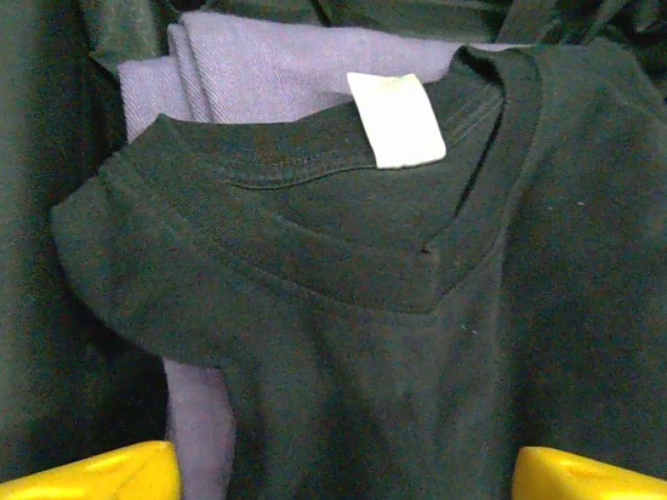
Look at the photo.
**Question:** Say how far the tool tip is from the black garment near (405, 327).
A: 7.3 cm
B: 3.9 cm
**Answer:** A

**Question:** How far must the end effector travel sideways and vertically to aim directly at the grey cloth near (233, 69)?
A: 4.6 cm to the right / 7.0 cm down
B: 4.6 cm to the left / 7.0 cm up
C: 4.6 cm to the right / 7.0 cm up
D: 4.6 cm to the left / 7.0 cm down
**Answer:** B

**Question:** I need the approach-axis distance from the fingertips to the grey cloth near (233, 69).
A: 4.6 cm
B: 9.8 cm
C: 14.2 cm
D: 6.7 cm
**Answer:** C

